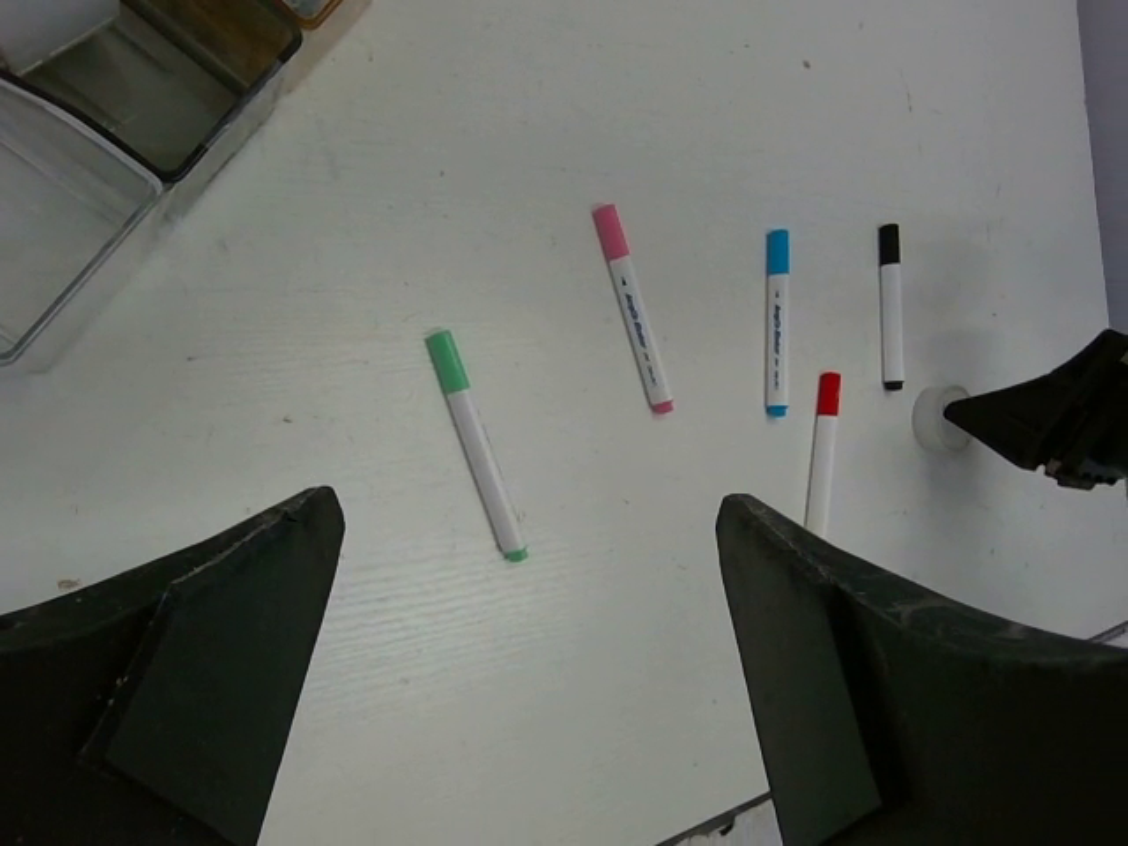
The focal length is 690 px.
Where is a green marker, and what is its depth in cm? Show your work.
Position in the image: (441, 344)
Edges: (436, 332), (517, 561)
Size in pixels = √((517 - 436)² + (561 - 332)²) = 243 px
Physical size ≈ 12.3 cm
Depth = focal length × physical size / size in pixels = 690 × 12.3 / 243 = 34.9 cm
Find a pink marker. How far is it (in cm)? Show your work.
Position in the image: (617, 254)
Edges: (603, 207), (665, 413)
Size in pixels = √((665 - 603)² + (413 - 207)²) = 215 px
Physical size ≈ 12.2 cm
Depth = focal length × physical size / size in pixels = 690 × 12.2 / 215 = 39.2 cm
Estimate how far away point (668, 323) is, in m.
0.416
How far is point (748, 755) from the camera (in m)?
0.432
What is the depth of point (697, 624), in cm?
41.7
